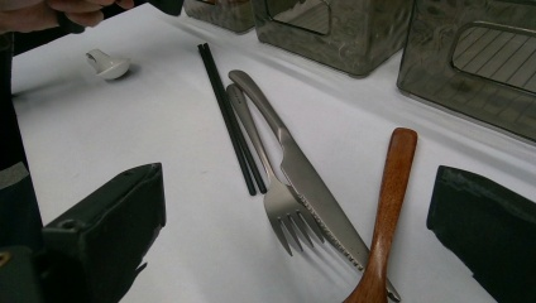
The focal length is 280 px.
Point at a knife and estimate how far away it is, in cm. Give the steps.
Position in the image: (306, 181)
Endpoints: (287, 176), (308, 162)
Size in pixels = √((308 - 287)² + (176 - 162)²) = 25 px
True size ≈ 1.7 cm
Depth = focal length × true size / size in pixels = 280 × 1.7 / 25 = 19.0 cm
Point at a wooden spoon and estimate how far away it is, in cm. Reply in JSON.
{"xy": [398, 173], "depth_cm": 16.4}
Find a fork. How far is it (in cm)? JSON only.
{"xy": [288, 215], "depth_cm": 16.3}
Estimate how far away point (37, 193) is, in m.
0.225
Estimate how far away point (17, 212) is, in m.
0.289
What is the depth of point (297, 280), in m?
0.141
